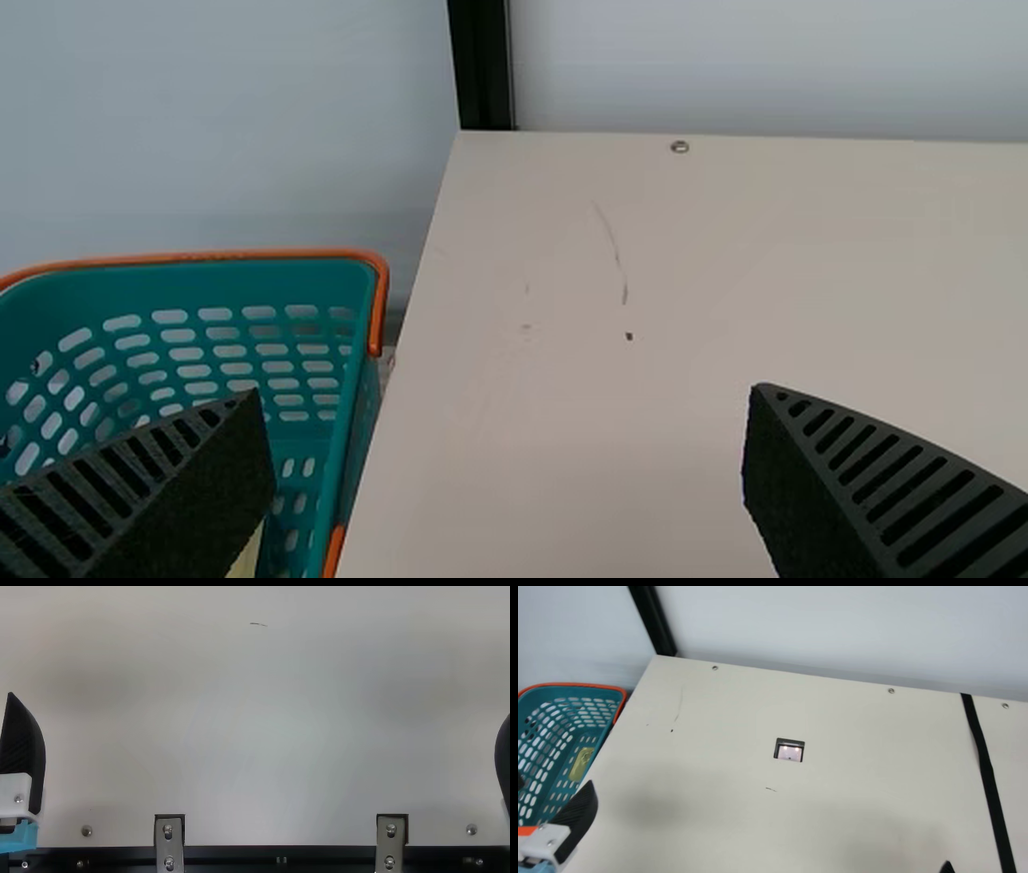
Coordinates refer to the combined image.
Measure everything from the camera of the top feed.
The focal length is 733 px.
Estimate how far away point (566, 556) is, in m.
0.316
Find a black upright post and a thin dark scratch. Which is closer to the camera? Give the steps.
Black upright post: pixel (480, 43), depth ~ 51.4 cm
Thin dark scratch: pixel (612, 240), depth ~ 46.2 cm
Compare the depths: 46.2 < 51.4
Closer: thin dark scratch
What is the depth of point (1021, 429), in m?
0.361
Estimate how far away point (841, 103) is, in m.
0.572
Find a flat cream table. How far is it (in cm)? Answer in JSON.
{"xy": [555, 558], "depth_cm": 31.5}
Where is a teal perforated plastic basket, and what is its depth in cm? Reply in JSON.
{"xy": [310, 412], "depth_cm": 63.8}
